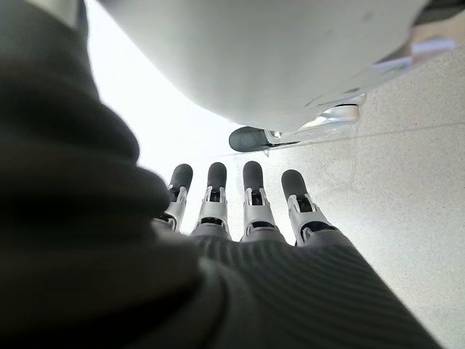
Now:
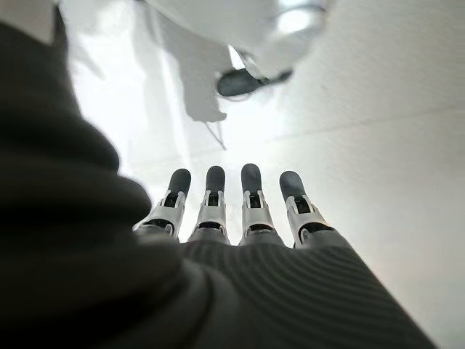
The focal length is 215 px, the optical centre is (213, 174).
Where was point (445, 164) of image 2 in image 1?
[410, 185]
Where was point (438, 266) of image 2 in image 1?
[414, 293]
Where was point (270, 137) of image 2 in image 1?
[227, 157]
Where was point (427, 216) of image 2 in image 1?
[395, 238]
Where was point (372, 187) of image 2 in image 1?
[331, 207]
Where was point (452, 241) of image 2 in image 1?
[428, 266]
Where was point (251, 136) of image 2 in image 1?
[209, 155]
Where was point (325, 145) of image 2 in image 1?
[280, 165]
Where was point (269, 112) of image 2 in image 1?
[225, 133]
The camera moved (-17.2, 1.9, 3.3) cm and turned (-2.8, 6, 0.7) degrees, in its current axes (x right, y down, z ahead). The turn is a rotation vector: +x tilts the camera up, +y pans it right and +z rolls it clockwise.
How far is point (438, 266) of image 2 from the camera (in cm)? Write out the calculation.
Match in image 1: (414, 293)
Lens distortion: too large to triangulate
Estimated depth ≈ 61.8 cm
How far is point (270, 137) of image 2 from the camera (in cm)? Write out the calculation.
Match in image 1: (227, 157)
Lens distortion: small
Corrected for the turn = (227, 157) rotated by (2.8, -6, -0.7) degrees = (204, 146)
Parallax in x = 204 − 270 = -66 px
Pixels from centre = 204 − 213 = -9 px
Depth = (focal length × move right − pixels from centre × move ahead) ÷ parallax = (215 × (-17.2) − (-9) × 3.3) ÷ (-66) = (-3698 − (-29.7)) ÷ (-66) = -3668.3 ÷ (-66) = 55.6 cm
